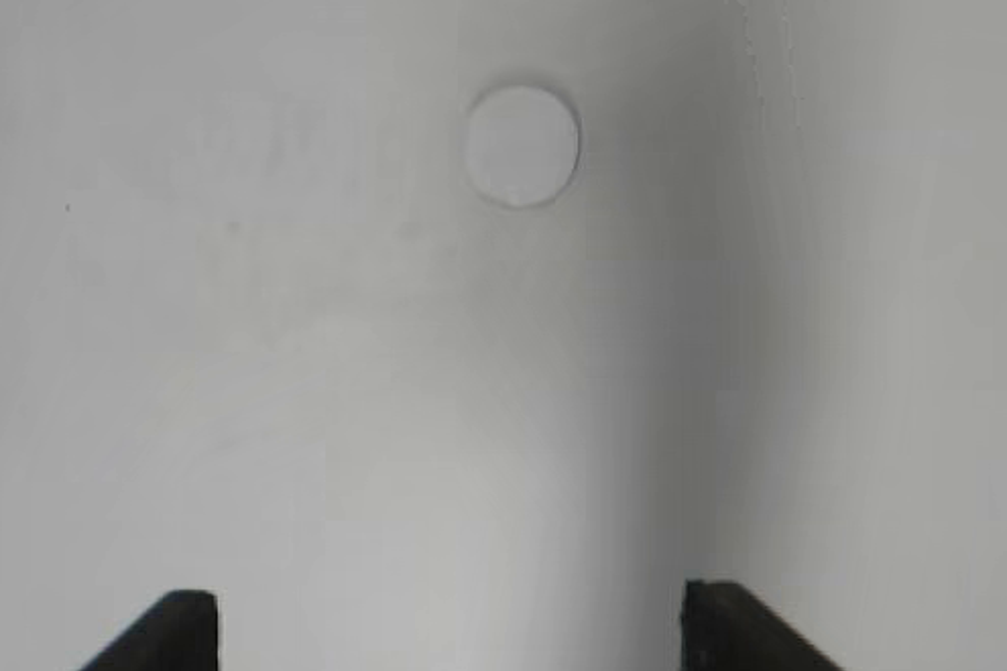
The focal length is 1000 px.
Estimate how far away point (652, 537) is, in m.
0.345
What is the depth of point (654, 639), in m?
0.349
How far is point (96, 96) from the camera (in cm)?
35.2
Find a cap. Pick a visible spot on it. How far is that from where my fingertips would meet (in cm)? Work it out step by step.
Where the fingertips would meet: pixel (450, 659), depth: about 12.1 cm
Cap: pixel (521, 145), depth: about 33.6 cm
Ahead = object depth - fingertip depth = 33.6 - 12.1 = 21.5 cm
Right of the fingertips: about 2.2 cm
Down from the fingertips: about -12.8 cm
Distance = sqrt(ahead^2 + right^2 + down^2) = sqrt(21.5^2 + 2.2^2 + (-12.8)^2) = 25.1 cm
